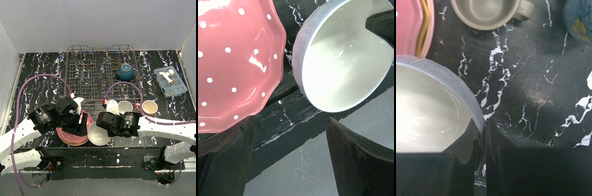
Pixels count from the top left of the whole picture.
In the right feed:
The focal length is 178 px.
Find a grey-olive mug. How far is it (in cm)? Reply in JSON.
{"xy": [486, 12], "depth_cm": 21.1}
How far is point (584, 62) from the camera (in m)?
0.23
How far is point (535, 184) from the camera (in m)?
0.03
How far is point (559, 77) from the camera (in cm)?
23.8
